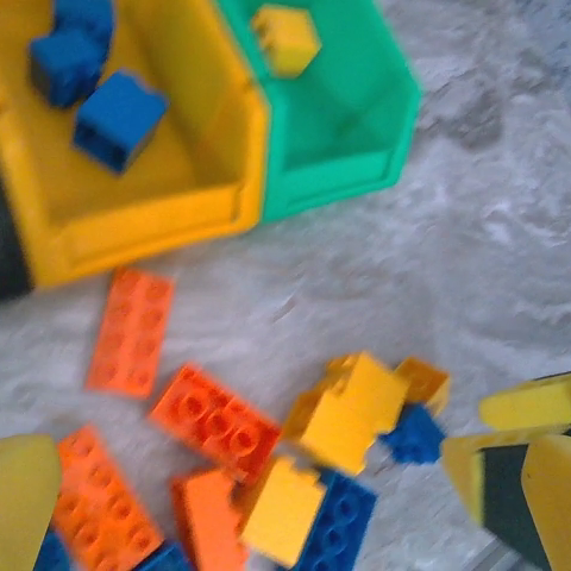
Which way the yellow-orange bin at (86,219) moves to reach the blue brick at (416,437), left or right in the image: right.
If the blue brick at (416,437) were picked up and set down at the blue lego at (118,118), it would have traveled across the image to the left.
Best lateral move for the gripper to line up with the green bin at (343,119): right.
toward the yellow-orange bin at (86,219), the camera-relative depth direction for the green bin at (343,119): closer
